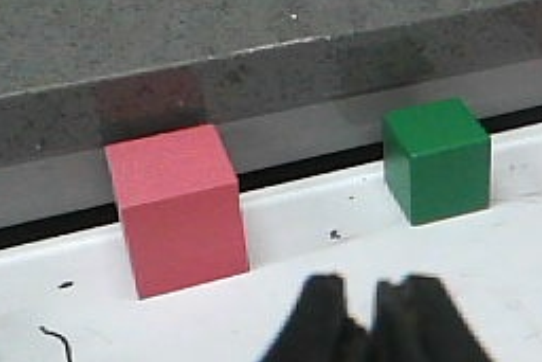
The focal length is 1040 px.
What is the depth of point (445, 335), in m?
0.10
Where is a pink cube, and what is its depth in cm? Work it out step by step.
Pixel: (174, 181)
Edges: (164, 134), (198, 283)
Size in the image = √((198 - 164)² + (283 - 134)²) = 153 px
Real size ≈ 8.1 cm
Distance from the camera = focal length · real size / size in the image = 1040 · 8.1 / 153 = 55.1 cm
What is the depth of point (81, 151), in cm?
56.8
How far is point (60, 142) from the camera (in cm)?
56.2
